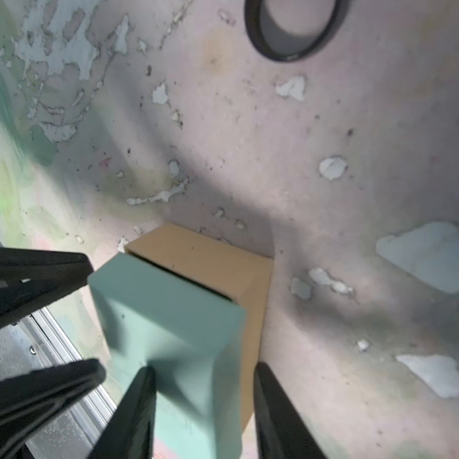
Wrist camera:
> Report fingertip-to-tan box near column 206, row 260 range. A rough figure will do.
3 cm.
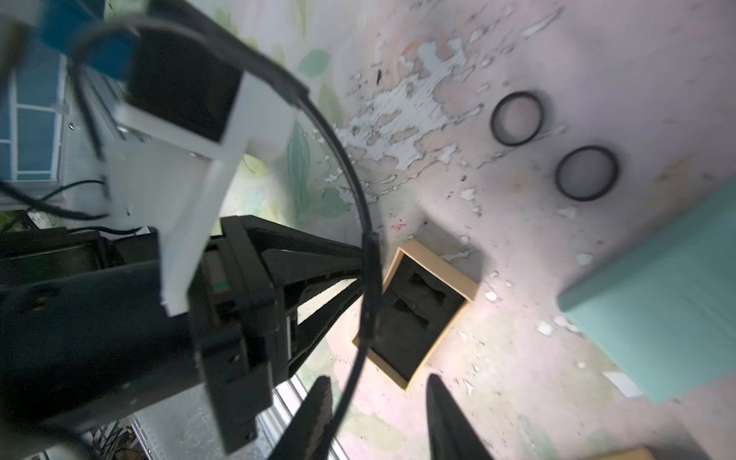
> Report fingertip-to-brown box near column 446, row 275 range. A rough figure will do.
7 cm.
